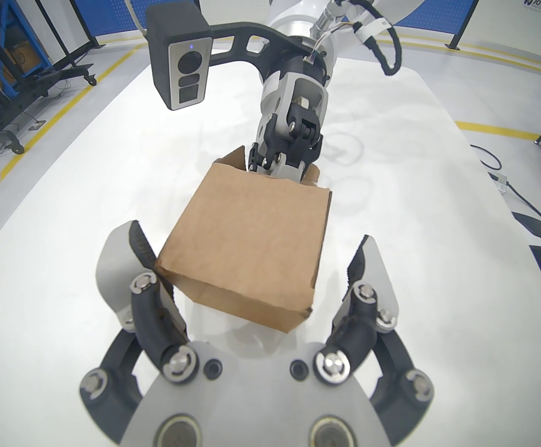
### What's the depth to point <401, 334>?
The camera is 15.3cm from point <401, 334>.

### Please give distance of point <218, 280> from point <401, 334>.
About 15.7cm, straight-line.

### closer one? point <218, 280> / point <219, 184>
Point <218, 280>, by the look of it.

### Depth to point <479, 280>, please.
Around 17.5cm.

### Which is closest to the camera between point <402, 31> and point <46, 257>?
Point <46, 257>.

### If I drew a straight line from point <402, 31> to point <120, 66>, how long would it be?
Close to 332.9cm.

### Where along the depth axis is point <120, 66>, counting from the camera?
Looks like 201.5cm.

